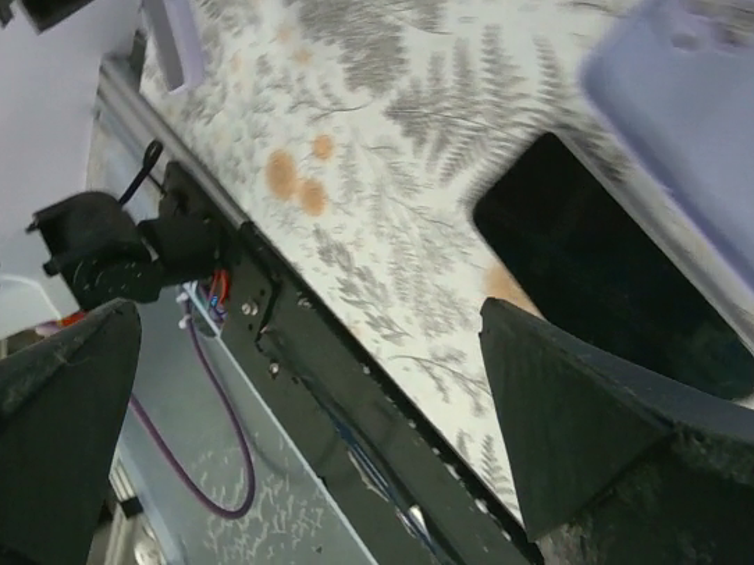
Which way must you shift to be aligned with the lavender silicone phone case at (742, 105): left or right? Right
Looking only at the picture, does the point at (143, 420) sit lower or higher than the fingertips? Lower
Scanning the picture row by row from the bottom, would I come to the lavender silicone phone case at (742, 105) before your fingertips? No
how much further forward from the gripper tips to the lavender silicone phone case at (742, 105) About 10.7 cm
